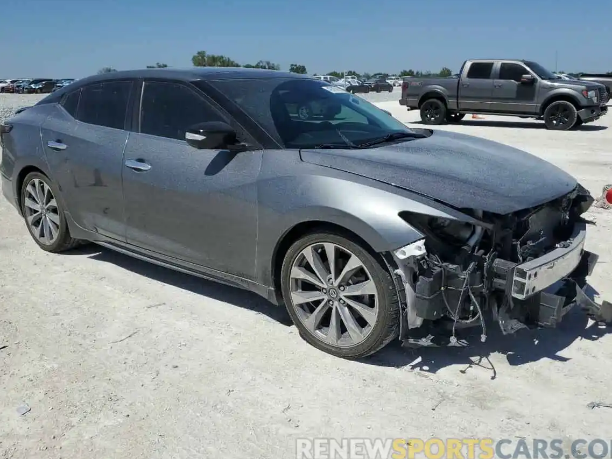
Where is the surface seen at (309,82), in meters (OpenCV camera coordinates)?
(0.03, -1.16, 4.65)

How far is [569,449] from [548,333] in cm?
124

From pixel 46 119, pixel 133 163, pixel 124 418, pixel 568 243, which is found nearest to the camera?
pixel 124 418

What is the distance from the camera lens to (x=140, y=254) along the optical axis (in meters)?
4.56

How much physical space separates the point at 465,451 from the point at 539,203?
1445 millimetres

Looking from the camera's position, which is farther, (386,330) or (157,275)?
(157,275)

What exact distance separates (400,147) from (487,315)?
125cm

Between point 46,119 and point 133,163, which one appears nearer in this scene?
point 133,163

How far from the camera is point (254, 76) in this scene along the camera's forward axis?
175 inches

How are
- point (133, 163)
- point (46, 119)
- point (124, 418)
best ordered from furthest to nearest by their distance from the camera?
point (46, 119) → point (133, 163) → point (124, 418)

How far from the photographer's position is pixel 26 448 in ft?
9.08

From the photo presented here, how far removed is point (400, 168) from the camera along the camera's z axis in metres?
3.44

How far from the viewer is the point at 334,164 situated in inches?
138

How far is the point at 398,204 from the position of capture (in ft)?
10.4

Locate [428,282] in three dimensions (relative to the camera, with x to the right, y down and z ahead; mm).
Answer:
(633, 276, 3075)

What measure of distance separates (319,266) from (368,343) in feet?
1.72

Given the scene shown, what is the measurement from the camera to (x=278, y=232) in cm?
361

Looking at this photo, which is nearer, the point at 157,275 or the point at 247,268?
the point at 247,268

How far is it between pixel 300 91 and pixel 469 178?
1.54m

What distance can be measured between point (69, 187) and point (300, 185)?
7.93ft

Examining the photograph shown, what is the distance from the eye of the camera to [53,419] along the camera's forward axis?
117 inches

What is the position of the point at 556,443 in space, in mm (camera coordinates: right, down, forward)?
(1165, 995, 2769)

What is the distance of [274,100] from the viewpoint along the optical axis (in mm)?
4147
